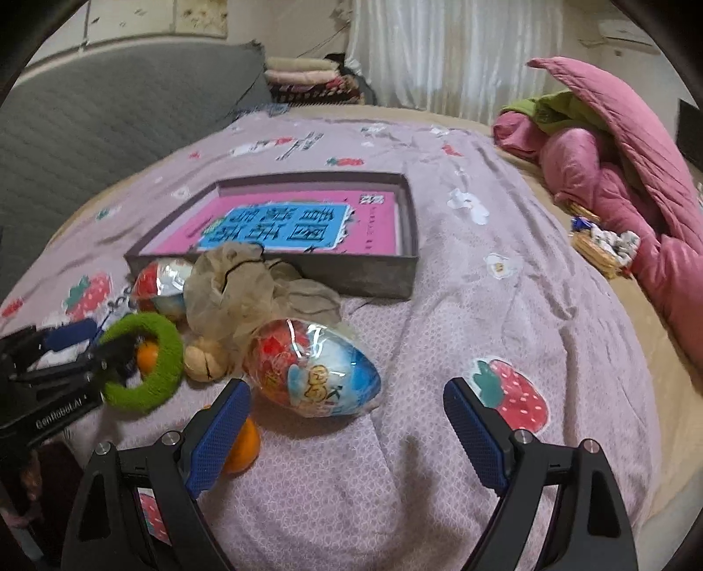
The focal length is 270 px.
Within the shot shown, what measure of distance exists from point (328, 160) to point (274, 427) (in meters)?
0.496

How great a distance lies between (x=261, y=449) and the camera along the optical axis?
0.131 metres

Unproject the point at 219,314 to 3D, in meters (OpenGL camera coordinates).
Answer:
(-0.076, -0.004, -0.146)

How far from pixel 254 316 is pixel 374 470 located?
10.7 centimetres

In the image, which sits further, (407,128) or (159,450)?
(407,128)

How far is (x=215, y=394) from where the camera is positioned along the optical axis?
0.515ft

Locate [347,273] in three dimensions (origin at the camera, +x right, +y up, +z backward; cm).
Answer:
(-0.1, 2.5, -19.9)

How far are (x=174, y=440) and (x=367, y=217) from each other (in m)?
0.284

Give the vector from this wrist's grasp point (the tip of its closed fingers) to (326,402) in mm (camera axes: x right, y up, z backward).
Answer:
(-12, -8, 9)

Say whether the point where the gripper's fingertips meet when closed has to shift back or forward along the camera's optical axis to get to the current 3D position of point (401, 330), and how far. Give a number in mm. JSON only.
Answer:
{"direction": "forward", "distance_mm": 57}

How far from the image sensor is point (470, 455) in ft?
0.257

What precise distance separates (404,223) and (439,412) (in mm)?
200

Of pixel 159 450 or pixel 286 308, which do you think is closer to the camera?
pixel 159 450

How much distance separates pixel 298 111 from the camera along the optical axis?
1.209 metres

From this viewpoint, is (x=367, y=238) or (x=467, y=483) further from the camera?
(x=367, y=238)

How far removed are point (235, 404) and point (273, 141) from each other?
2.325ft

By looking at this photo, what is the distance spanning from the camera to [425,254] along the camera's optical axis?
0.244 meters

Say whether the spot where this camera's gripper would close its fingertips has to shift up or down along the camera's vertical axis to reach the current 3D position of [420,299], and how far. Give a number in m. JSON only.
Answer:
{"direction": "up", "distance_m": 0.043}

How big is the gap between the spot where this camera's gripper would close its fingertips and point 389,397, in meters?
0.033

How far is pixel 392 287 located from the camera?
20.4 centimetres

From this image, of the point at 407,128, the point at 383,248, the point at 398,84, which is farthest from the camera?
the point at 398,84

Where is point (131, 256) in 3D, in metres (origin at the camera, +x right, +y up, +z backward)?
(-0.228, 0.054, -0.212)

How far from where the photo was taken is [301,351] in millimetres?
119

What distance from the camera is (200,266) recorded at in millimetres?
171

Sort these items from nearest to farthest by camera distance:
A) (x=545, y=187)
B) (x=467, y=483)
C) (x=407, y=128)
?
(x=467, y=483) < (x=545, y=187) < (x=407, y=128)

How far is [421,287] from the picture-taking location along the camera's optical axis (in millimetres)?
210

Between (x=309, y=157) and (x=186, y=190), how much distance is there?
0.845 ft
